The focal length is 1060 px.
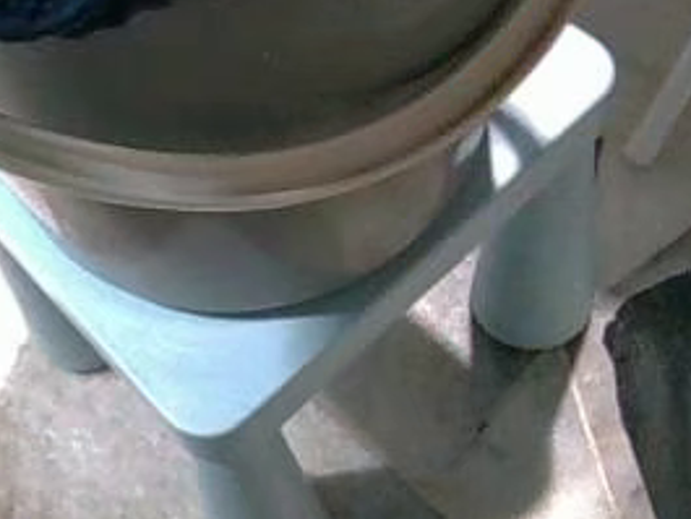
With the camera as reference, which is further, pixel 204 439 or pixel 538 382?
pixel 538 382

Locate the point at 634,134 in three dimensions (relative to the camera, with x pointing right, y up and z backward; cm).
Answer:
(21.7, 9.5, -84.5)

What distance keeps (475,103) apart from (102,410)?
497 mm

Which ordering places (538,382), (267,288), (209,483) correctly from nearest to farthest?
1. (267,288)
2. (209,483)
3. (538,382)

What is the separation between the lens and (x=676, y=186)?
838mm

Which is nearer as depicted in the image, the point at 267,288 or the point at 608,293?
the point at 267,288

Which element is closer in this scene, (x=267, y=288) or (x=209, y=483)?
(x=267, y=288)

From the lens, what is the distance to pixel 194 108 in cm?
30.4

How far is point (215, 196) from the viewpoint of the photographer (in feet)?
1.050

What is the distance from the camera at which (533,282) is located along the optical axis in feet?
2.338

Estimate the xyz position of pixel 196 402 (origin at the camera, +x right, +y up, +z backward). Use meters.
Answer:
(-0.074, -0.071, -0.515)

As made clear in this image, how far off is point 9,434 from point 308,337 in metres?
0.367

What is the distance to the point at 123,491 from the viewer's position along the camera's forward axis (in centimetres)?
74.9

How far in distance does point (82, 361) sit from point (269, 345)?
0.302 metres

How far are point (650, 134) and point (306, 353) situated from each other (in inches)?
16.95

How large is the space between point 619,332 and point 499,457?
2.153ft

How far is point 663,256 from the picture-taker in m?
0.811

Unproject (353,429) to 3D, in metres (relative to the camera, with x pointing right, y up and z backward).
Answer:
(0.004, -0.122, -0.761)

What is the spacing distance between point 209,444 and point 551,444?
0.317m

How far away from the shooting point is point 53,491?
0.752 metres

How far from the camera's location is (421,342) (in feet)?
2.583

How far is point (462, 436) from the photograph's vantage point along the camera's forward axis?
75.5 cm

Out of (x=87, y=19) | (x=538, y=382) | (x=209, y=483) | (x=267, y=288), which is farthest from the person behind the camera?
(x=538, y=382)
